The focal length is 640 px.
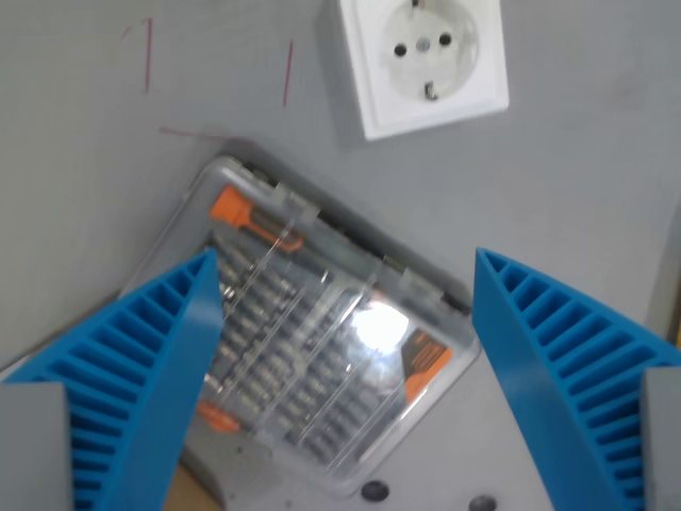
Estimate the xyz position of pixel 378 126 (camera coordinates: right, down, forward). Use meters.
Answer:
(0.014, -0.057, 0.270)

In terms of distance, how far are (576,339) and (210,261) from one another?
79 millimetres

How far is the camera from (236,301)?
334mm

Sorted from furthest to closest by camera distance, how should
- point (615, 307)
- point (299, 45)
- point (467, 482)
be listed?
point (467, 482) → point (615, 307) → point (299, 45)

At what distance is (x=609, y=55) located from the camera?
0.306 m

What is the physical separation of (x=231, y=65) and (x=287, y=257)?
0.314 ft

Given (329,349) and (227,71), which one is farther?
(329,349)

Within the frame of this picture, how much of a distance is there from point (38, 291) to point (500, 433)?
27.7cm

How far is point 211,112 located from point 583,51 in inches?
7.07

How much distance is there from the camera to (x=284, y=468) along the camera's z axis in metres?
0.401

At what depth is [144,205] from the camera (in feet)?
1.088

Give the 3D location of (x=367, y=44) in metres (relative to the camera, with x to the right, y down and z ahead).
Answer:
(0.010, -0.088, 0.259)

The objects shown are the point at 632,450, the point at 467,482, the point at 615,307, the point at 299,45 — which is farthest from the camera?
the point at 467,482

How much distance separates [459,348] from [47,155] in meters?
0.231

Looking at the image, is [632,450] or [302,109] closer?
[632,450]

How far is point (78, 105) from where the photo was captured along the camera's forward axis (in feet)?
1.022

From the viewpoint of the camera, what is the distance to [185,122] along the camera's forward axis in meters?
0.316

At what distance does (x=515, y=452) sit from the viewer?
39.8 cm

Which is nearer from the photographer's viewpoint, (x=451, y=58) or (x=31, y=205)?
(x=451, y=58)

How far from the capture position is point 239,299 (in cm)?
33.4

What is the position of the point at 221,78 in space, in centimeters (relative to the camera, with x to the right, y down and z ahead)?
(-5.8, -8.8, 30.8)

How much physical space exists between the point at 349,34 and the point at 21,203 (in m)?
0.190

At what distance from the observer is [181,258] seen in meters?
0.327
